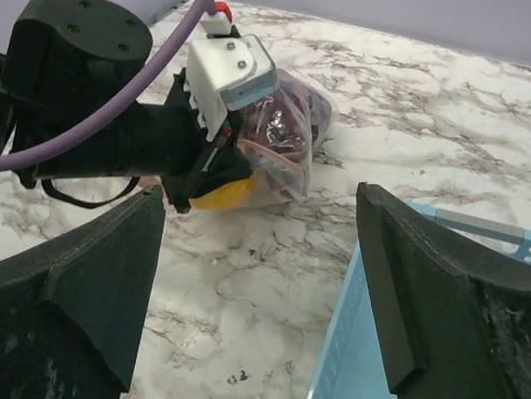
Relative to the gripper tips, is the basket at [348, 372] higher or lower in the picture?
lower

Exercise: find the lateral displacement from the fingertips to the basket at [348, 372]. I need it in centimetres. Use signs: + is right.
7.3

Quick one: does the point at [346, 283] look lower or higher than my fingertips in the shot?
lower

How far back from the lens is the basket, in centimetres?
40.4

